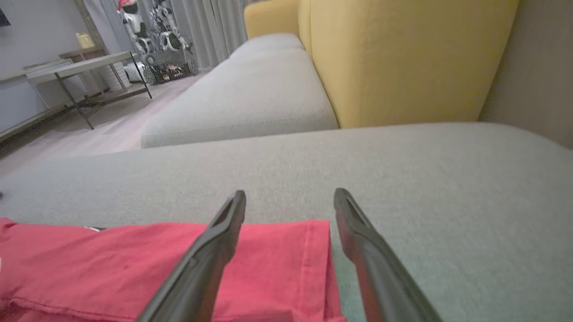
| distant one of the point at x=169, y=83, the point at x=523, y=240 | point at x=169, y=83 |
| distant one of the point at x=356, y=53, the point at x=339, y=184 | point at x=356, y=53 |
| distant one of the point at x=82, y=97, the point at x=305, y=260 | point at x=82, y=97 |
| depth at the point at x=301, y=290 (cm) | 14.7 |
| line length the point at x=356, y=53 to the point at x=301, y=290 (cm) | 46.7 |
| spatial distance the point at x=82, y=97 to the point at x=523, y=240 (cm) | 328.8 |
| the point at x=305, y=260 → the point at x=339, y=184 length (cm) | 11.8 |
